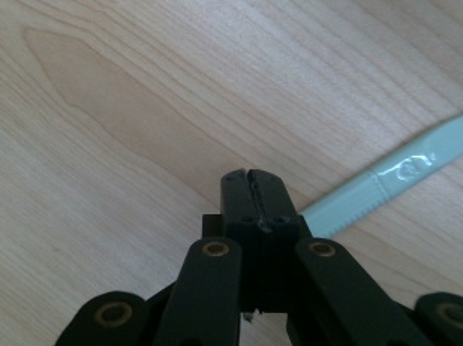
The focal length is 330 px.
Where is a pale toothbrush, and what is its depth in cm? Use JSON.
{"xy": [421, 161], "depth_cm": 10.4}
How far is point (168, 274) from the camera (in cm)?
12.2
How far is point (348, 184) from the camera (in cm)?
10.9
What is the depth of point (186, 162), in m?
0.118
